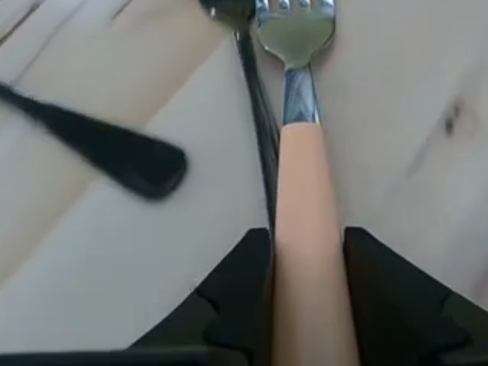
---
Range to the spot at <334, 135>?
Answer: 108 mm
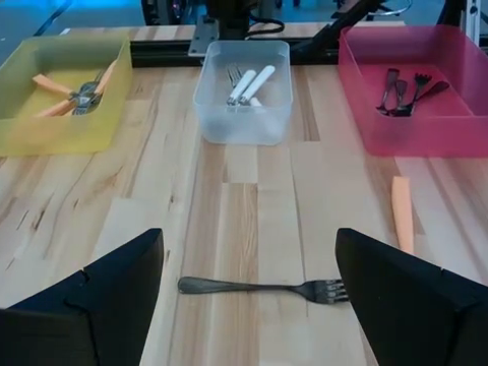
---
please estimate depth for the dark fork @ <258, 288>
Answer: 315 mm
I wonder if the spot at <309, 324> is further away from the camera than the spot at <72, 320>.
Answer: yes
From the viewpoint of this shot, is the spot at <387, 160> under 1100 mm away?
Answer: yes
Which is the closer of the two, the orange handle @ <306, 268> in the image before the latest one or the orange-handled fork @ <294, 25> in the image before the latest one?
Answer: the orange handle
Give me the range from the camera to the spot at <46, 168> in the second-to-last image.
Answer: 126 mm
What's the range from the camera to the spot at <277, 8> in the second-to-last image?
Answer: 124 mm
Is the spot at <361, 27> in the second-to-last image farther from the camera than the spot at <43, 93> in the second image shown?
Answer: no
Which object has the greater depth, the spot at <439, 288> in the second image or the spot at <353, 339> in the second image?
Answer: the spot at <353, 339> in the second image
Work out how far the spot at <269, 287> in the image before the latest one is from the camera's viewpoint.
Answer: 90 mm
